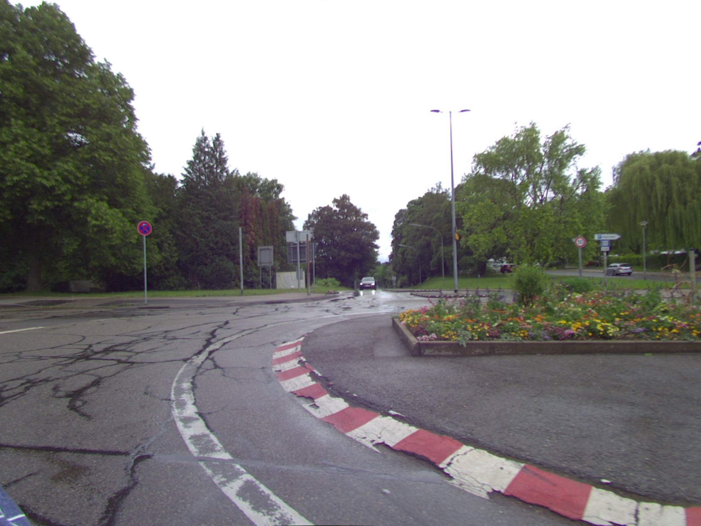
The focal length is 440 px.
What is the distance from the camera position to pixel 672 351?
6.13 m

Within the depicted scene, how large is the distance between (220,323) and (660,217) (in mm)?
58855

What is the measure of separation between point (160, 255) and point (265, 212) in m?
17.0

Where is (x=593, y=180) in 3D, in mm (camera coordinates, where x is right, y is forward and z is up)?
(24368, 45402, 8105)

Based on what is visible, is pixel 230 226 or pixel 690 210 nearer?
pixel 230 226

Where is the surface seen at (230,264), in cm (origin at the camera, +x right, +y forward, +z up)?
(-969, 3480, -12)

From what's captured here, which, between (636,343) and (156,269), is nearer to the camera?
(636,343)

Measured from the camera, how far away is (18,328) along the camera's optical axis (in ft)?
34.6

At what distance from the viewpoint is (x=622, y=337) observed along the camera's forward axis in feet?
20.8

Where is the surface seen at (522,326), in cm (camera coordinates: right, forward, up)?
(251, 659, -91)

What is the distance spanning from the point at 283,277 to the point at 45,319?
29743 mm

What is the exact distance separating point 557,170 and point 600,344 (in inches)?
1730

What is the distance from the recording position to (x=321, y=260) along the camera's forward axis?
3015 inches

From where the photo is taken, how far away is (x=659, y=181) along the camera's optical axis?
52.4 m

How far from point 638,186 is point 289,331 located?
56.9 meters

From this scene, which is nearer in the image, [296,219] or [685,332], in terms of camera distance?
[685,332]

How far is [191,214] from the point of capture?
1333 inches

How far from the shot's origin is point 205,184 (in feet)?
119

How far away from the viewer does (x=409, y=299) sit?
20.9 meters

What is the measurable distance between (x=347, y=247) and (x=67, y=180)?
56.8m

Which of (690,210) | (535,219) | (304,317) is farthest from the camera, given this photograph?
(690,210)

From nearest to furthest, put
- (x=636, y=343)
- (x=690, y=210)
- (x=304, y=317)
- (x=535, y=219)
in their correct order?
1. (x=636, y=343)
2. (x=304, y=317)
3. (x=535, y=219)
4. (x=690, y=210)

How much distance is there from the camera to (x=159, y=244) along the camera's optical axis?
1350 inches
